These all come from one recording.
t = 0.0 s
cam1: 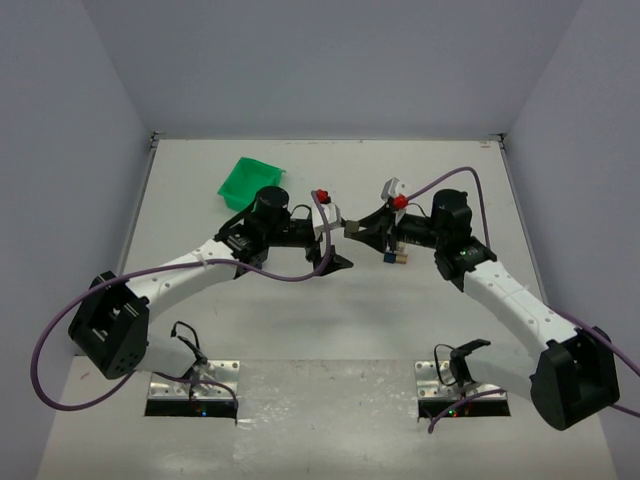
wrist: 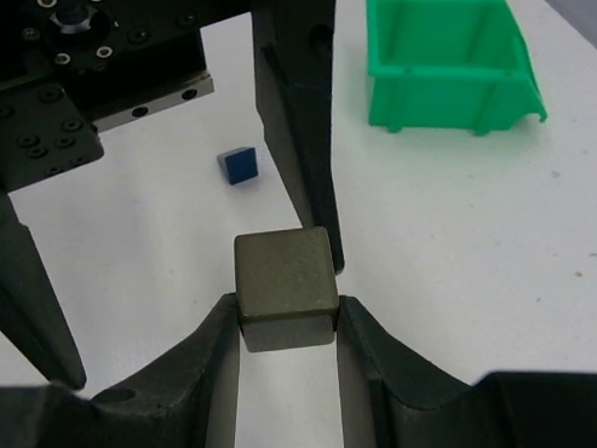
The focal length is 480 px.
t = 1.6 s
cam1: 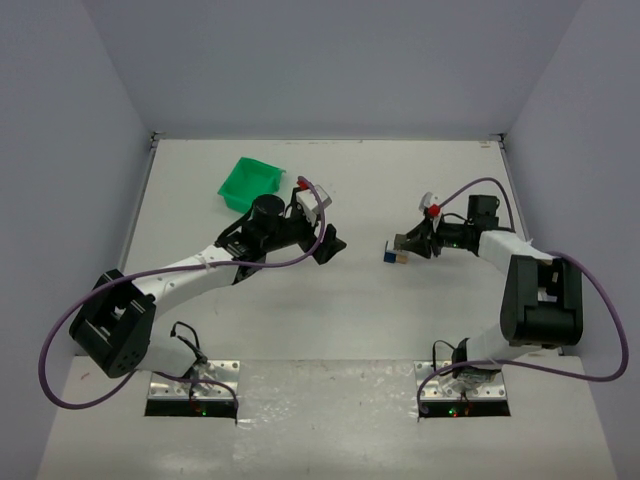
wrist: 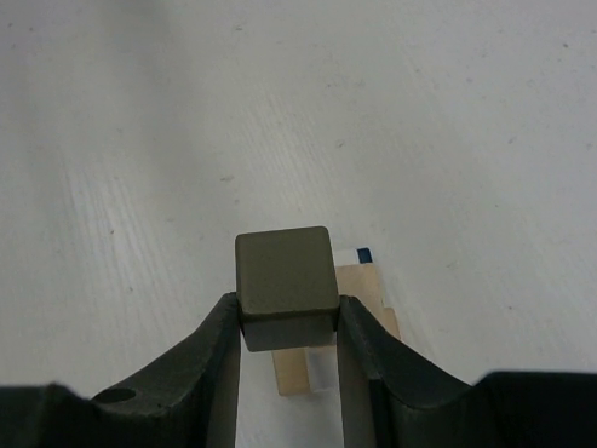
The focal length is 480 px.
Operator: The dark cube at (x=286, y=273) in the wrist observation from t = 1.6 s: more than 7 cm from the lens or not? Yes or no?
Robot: yes
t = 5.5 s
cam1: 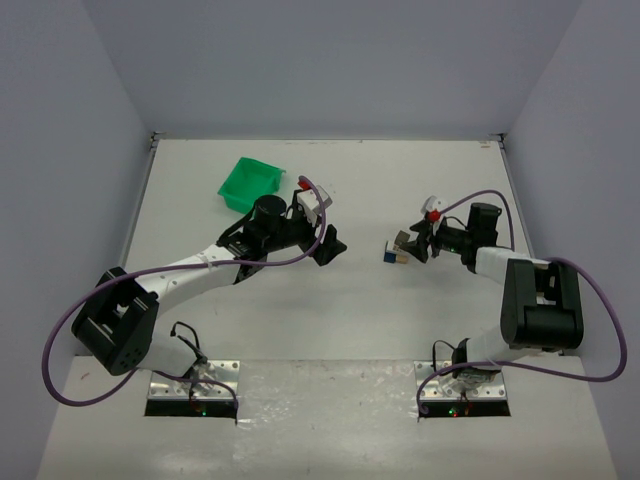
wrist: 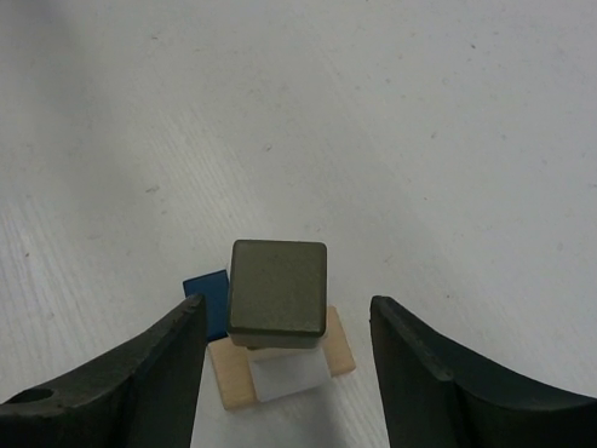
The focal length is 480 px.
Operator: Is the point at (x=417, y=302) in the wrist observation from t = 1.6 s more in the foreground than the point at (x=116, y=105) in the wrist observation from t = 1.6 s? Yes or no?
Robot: yes
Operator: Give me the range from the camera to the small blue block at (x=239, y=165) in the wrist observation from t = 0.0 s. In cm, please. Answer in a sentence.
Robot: The distance from the camera to the small blue block at (x=239, y=165) in the wrist observation from t = 0.0 s is 44.4 cm.
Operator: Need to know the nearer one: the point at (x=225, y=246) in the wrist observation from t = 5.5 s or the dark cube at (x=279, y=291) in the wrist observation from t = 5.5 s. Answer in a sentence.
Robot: Weighing the point at (x=225, y=246) in the wrist observation from t = 5.5 s against the dark cube at (x=279, y=291) in the wrist observation from t = 5.5 s for camera distance, the nearer is the dark cube at (x=279, y=291) in the wrist observation from t = 5.5 s.
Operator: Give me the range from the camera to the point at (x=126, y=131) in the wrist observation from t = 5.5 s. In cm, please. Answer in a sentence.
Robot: The depth of the point at (x=126, y=131) in the wrist observation from t = 5.5 s is 25.8 cm.
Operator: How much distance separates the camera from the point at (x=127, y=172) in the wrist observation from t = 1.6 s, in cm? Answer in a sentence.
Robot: Measured from the camera, the point at (x=127, y=172) in the wrist observation from t = 1.6 s is 26.3 cm away.
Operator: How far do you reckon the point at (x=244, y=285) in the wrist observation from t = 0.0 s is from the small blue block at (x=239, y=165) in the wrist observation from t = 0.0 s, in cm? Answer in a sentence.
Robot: Between the point at (x=244, y=285) in the wrist observation from t = 0.0 s and the small blue block at (x=239, y=165) in the wrist observation from t = 0.0 s, the distance is 31.4 cm.
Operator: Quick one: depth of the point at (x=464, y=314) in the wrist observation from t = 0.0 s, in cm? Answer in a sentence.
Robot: Relative to the camera, the point at (x=464, y=314) in the wrist observation from t = 0.0 s sits at a depth of 38.3 cm.
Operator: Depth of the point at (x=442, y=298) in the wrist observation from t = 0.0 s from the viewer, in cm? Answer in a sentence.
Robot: The distance from the camera to the point at (x=442, y=298) in the wrist observation from t = 0.0 s is 39.1 cm.
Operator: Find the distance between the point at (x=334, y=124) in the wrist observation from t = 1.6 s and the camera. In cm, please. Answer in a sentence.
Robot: From the lens, the point at (x=334, y=124) in the wrist observation from t = 1.6 s is about 26.7 cm away.
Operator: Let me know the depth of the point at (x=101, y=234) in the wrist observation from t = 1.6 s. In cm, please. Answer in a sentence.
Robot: From the lens, the point at (x=101, y=234) in the wrist observation from t = 1.6 s is about 25.1 cm away.
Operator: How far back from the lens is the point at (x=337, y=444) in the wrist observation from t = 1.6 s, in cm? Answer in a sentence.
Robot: The camera's distance to the point at (x=337, y=444) in the wrist observation from t = 1.6 s comes out to 6.2 cm.
